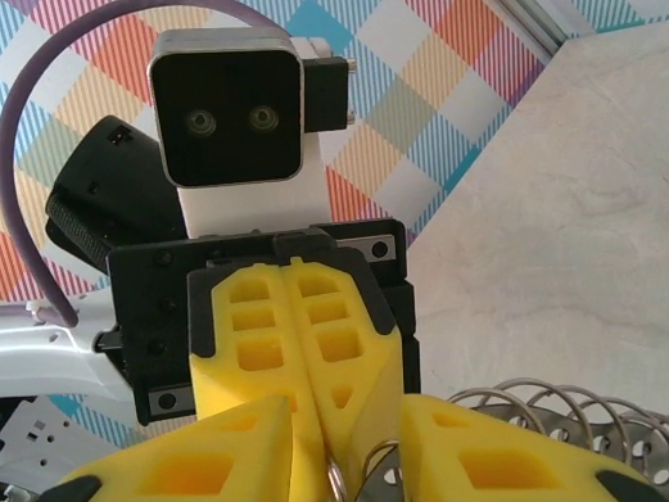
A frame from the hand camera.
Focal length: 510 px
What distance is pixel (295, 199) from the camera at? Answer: around 17.2 cm
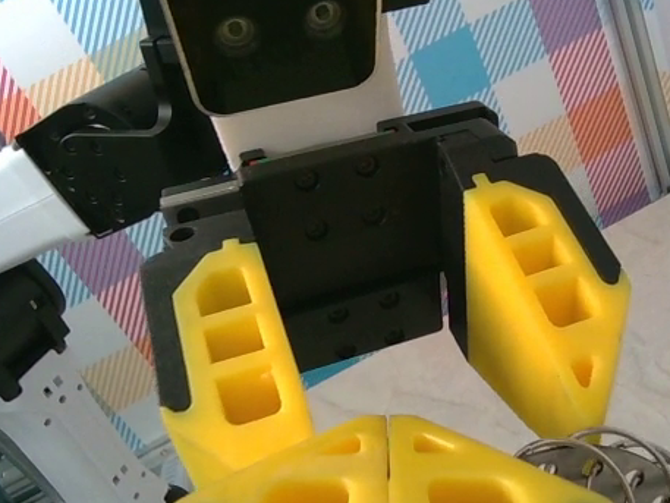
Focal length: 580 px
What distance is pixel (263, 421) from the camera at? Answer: around 10.4 cm
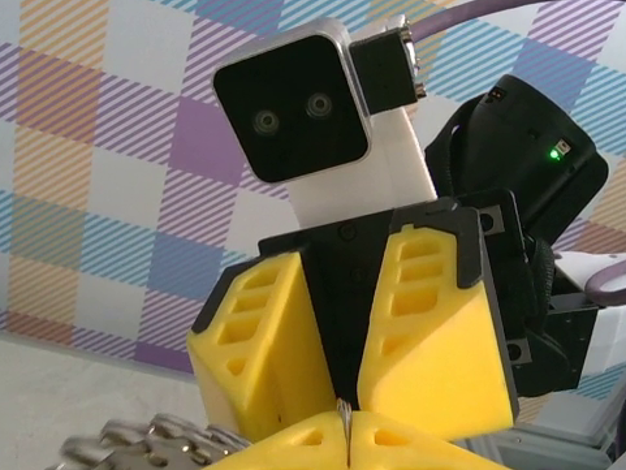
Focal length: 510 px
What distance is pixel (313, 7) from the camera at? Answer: around 54.9 cm
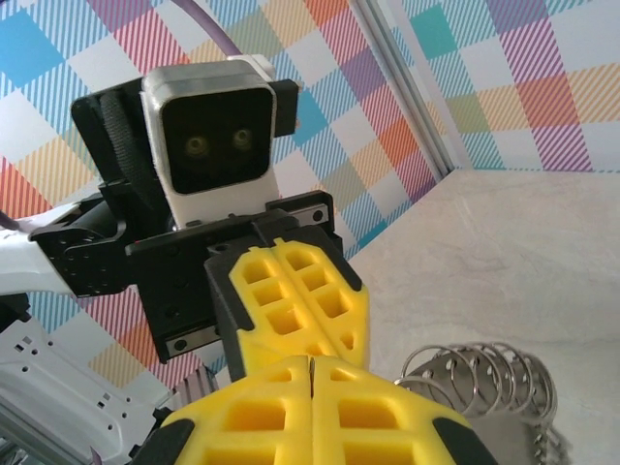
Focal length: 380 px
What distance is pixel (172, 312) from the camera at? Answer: around 16.8 cm
